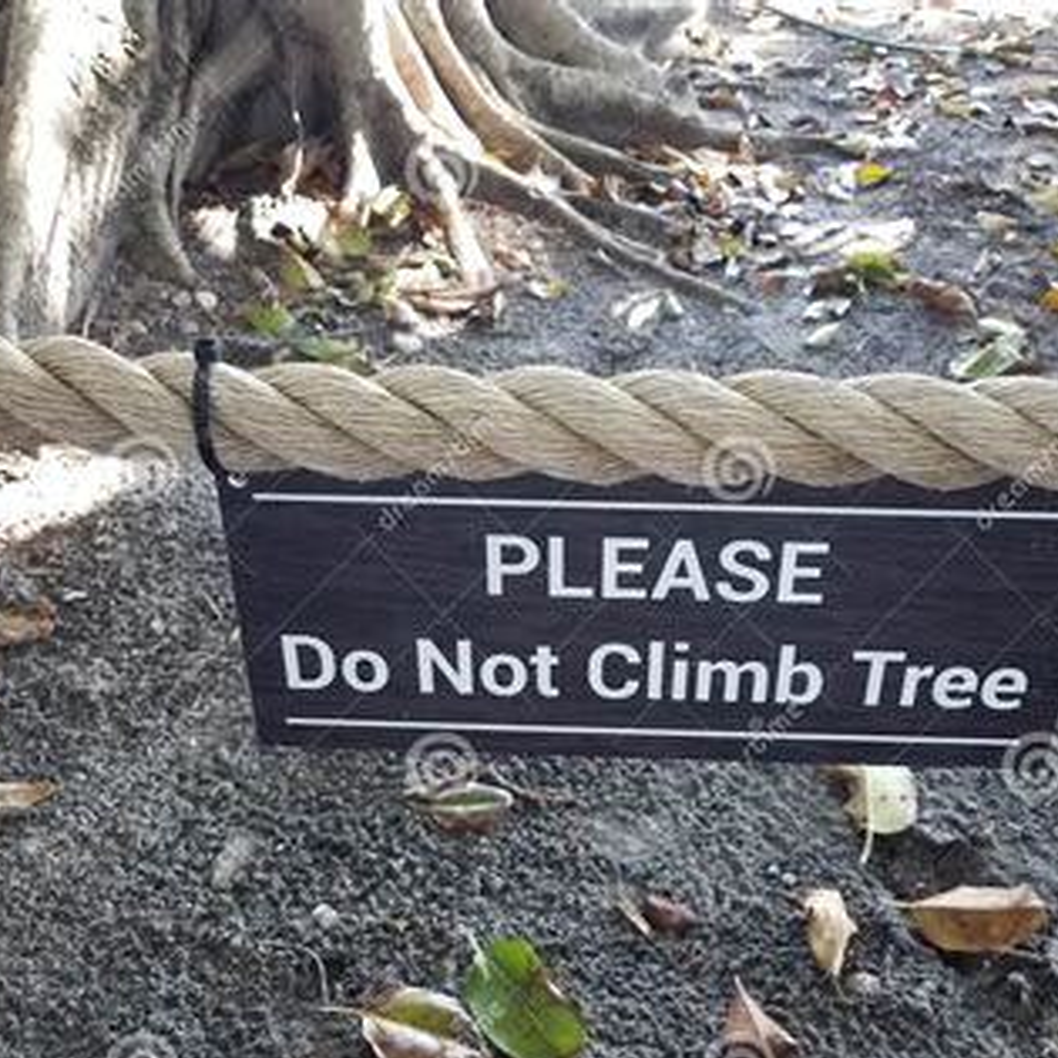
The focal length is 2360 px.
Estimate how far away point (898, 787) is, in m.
1.354
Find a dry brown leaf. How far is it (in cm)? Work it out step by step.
Position in the image: (979, 918)
Opposite edges: (915, 921), (1049, 915)
Apparent size = sqrt((1049 - 915)**2 + (921 - 915)**2) = 134 px
Physical size ~ 7.2 cm
Distance = focal length * physical size / apparent size = 2360 * 7.2 / 134 = 126.8 cm
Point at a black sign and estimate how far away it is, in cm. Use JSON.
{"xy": [659, 616], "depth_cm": 86.9}
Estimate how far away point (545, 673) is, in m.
0.885
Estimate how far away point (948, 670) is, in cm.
88.2
